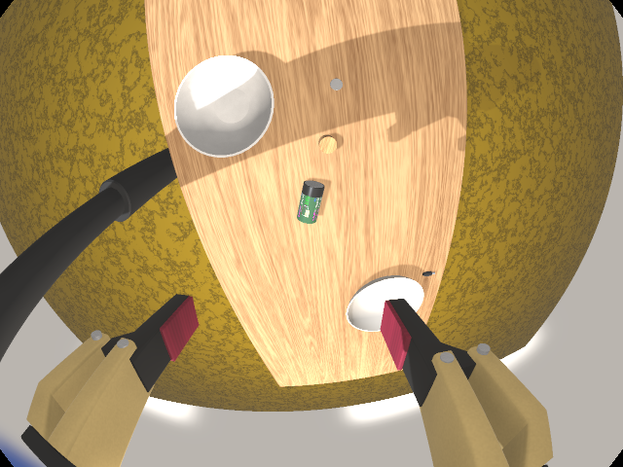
Q1. How far is the battery at pixel (x=310, y=201) to the coin at pixel (x=336, y=84)?
A1. 180 mm

Q2. How far away does the bowl at pixel (x=224, y=106) sit from the point where this was shot?
A2. 292 mm

Q3. I'd like the distance from the camera to the coin at pixel (x=336, y=84).
A3. 287 mm

Q4. Distance between the bowl at pixel (x=224, y=106) and the cylinder at pixel (x=327, y=144) please
A4. 162 mm

Q5. Find the real distance, not the image one, between point (x=519, y=122) and point (x=220, y=94).
A5. 1941 mm

Q6. What is the true 3D distance from point (x=202, y=164) to point (x=64, y=204)?
A6. 2187 mm

